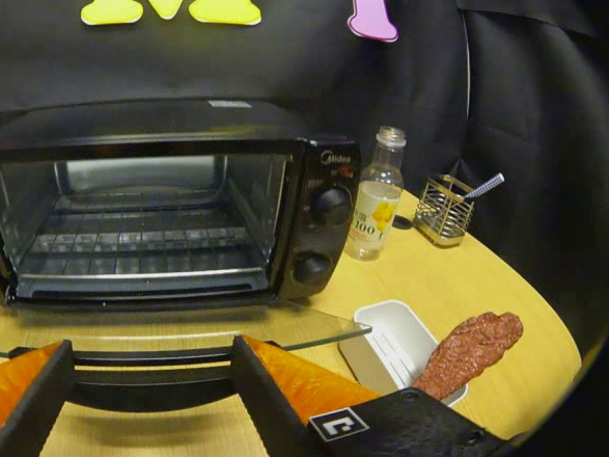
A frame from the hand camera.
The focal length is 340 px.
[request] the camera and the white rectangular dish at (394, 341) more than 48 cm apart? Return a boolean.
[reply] false
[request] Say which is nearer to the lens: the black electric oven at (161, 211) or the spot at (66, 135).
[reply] It's the spot at (66, 135).
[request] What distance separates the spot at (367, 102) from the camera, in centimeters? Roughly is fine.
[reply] Somewhere near 70 cm.
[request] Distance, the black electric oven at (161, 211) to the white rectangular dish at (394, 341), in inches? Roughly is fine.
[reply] About 13 in, straight-line.
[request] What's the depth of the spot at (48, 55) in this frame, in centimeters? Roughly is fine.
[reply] 34 cm.
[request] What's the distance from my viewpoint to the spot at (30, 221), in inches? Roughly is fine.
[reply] The depth is 10 in.
